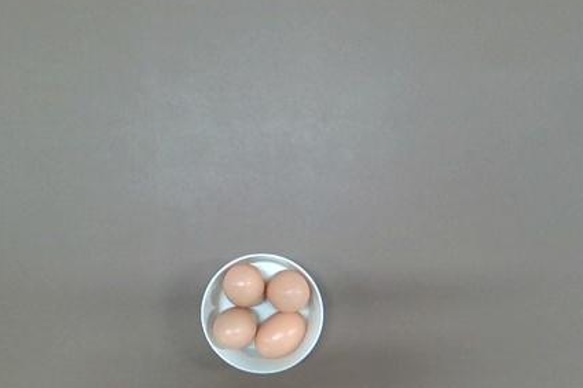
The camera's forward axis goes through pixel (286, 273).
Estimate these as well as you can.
**Question:** Report x, y, z in m for the egg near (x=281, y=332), relative to the camera, with axes x right, y down, z forward.
**Answer:** (-0.005, 0.057, 0.519)

